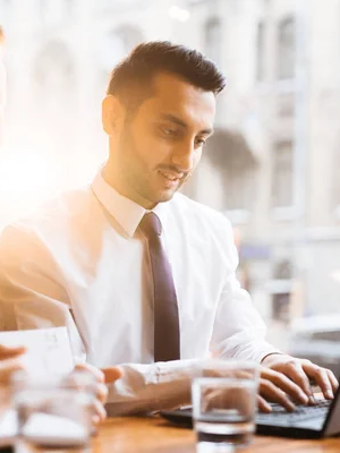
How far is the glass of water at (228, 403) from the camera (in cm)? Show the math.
Edges: (230, 360), (230, 447)
True span ≈ 10.7 cm
Span in the image = 447 - 360 = 87 px
Focal length ≈ 750 px
Depth = focal length * true span / span in the image = 750 * 10.7 / 87 = 92.2 cm
